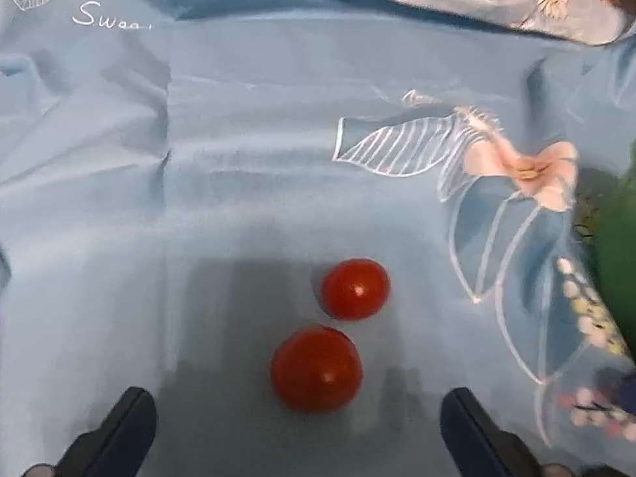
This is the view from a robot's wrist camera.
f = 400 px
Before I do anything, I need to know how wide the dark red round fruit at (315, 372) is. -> I'd say 31 millimetres.
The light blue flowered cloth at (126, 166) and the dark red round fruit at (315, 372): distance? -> 121 millimetres or so.
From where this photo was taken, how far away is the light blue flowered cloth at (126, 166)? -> Maybe 161 millimetres.
